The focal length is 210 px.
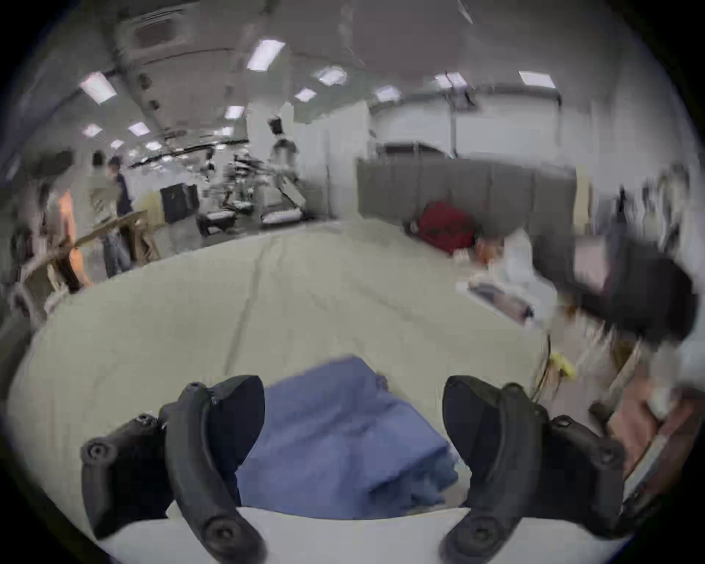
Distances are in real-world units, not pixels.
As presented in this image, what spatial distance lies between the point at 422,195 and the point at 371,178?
36.6 centimetres

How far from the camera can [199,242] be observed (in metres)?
2.71

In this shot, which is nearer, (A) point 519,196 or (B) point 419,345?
(B) point 419,345

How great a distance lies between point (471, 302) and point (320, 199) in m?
3.64

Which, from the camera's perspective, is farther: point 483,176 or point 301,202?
point 301,202

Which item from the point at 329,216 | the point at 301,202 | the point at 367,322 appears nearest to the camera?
the point at 367,322

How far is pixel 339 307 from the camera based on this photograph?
424mm

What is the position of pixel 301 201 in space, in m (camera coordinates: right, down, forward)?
(-0.663, -1.058, 2.518)

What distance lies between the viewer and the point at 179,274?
551mm

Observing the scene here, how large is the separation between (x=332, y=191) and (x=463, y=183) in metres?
2.93

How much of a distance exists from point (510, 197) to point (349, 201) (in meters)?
2.73

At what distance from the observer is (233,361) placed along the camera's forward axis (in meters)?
0.27

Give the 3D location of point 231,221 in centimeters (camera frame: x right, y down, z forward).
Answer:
(-211.6, -107.2, 313.9)

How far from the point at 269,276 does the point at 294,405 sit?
40.6 cm

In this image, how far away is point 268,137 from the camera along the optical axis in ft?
14.72

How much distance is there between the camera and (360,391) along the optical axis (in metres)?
0.23

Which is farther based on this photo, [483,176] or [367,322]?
[483,176]

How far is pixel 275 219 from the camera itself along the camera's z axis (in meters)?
2.33

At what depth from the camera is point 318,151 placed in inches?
126.84

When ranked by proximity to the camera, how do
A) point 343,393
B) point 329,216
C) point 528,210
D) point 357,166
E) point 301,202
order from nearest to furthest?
point 343,393 < point 528,210 < point 357,166 < point 301,202 < point 329,216

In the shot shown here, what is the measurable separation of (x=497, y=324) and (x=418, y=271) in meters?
0.29

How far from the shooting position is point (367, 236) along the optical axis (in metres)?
0.95

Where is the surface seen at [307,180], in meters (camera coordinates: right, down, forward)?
(-0.902, -2.044, 3.774)
